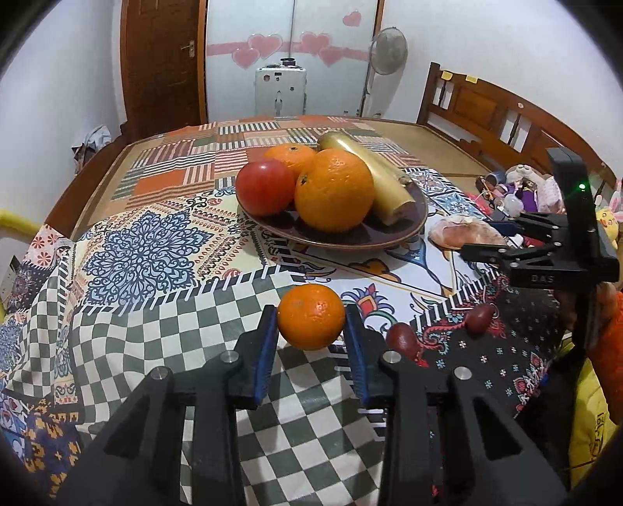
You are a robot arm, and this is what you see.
**Tell me how far into the scene the point at 340,196 sits, measured from the camera. Answer in m. Roughly is fine.**
About 0.16 m.

**Please tell me the depth of the red tomato-like fruit located at 266,187 as seen from the camera. Answer in m. Roughly is fine.**
Looks like 0.17 m.

**Distance of the tablecloth located at 156,241 relative to the brown plate located at 334,239 (m)? Roughly is fine.**
It comes to 0.17 m.

